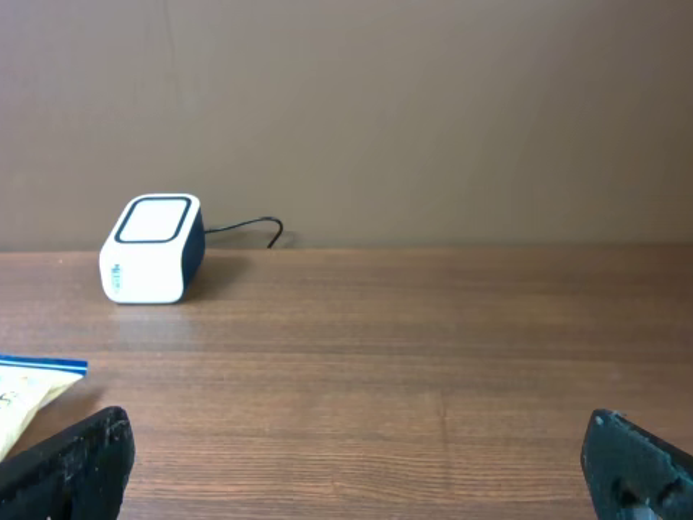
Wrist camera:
I need the actual distance from the surface at 530,358 to the surface at 591,298, not the on-screen one.
1: 142 millimeters
2: 16 millimeters
3: 33 millimeters
4: 69 millimeters

1

Please report the distance between the lens and the surface at 591,298.
1: 268 millimeters
2: 901 millimeters
3: 491 millimeters

3

Which sits further from the lens, the surface at 530,358 or the surface at 0,299?
1: the surface at 530,358
2: the surface at 0,299

2

From the camera, how far is the surface at 176,68?
1: 335 millimeters
2: 907 millimeters
3: 1491 millimeters
4: 552 millimeters

4

In this picture, how far from the camera is the surface at 508,137?
1: 567 millimeters
2: 1241 millimeters
3: 2716 millimeters

1

